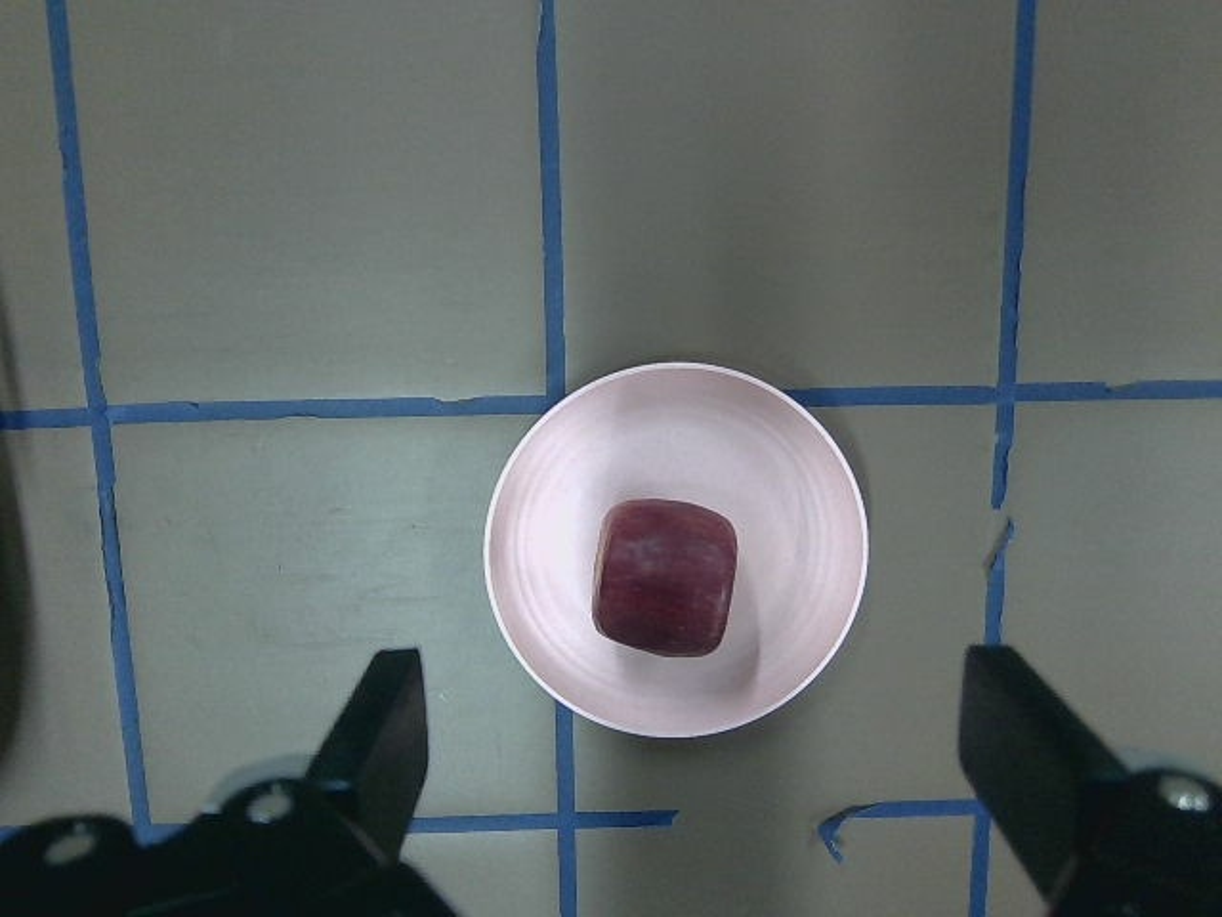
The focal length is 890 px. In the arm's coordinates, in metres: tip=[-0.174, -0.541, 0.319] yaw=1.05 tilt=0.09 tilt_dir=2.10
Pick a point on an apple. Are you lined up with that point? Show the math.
Apple: pixel (665, 575)
Spot straight below the gripper: (635, 454)
Gap right in the image ~ 0.010 m
Gap up in the image ~ -0.046 m
Image right, in the arm's axes = (cos(yaw), sin(yaw)) = (cos(1.05), sin(1.05)) = (0.498, 0.867)
Image up, in the arm's axes = (-sin(yaw), cos(yaw)) = (-0.867, 0.498)
Move = gap right * image right + gap up * image up = 0.010 * (0.498, 0.867) + (-0.046) * (-0.867, 0.498) = (0.045, -0.014) m
New position = tip + move = (-0.174, -0.541) + (0.045, -0.014) = (-0.129, -0.555) m
Distance to move = sqrt(0.045**2 + (-0.014)**2) = 0.047 m
Lined up (within 0.02 m)? 0.047 >= 0.02, so no
